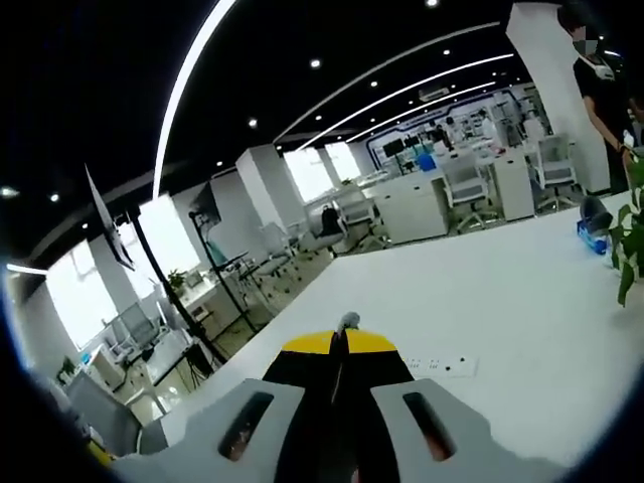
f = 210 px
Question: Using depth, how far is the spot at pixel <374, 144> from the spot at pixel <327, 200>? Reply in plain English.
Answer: Straight-line distance, the spot at pixel <374, 144> to the spot at pixel <327, 200>: 3.87 m.

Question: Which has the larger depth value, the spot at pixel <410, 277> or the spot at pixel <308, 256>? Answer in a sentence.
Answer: Given the spot at pixel <410, 277> and the spot at pixel <308, 256>, the farther one from the lens is the spot at pixel <308, 256>.

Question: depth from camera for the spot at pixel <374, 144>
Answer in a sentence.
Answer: The spot at pixel <374, 144> is at a depth of 5.92 m.

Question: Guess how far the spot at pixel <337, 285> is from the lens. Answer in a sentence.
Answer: Relative to the camera, the spot at pixel <337, 285> sits at a depth of 0.88 m.

